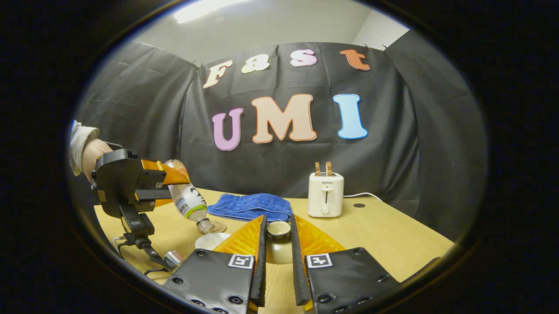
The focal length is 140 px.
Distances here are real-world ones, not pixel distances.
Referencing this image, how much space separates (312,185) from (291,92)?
27.00 inches

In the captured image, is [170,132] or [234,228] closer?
[234,228]

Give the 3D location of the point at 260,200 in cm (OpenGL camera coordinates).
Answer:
(-7.6, -17.9, -51.5)

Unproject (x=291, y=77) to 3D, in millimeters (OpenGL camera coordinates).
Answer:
(78, 653, -816)

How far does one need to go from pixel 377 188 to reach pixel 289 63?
3.718 feet

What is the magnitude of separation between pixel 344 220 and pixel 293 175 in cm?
43.2

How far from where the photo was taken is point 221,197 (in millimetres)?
580

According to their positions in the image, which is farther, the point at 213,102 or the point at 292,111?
the point at 213,102

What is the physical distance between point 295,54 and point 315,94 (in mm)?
543

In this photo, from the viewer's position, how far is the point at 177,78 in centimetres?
91.7

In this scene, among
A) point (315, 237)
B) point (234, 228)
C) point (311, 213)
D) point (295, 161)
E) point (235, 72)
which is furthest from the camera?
point (235, 72)

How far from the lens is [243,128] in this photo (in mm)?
876

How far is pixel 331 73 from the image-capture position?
721mm

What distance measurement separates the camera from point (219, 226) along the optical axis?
0.36 metres

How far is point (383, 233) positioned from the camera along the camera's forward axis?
0.862 feet

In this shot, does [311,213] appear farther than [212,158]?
No

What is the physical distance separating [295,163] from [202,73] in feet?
4.94

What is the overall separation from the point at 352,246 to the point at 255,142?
77.6 cm

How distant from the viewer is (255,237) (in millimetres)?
96

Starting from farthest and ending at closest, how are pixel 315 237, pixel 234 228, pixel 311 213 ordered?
pixel 311 213
pixel 234 228
pixel 315 237

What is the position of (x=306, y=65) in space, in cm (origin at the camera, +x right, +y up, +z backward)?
(18.8, 79.0, -79.4)

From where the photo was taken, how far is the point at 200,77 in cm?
107.9

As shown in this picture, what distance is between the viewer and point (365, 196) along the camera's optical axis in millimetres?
632
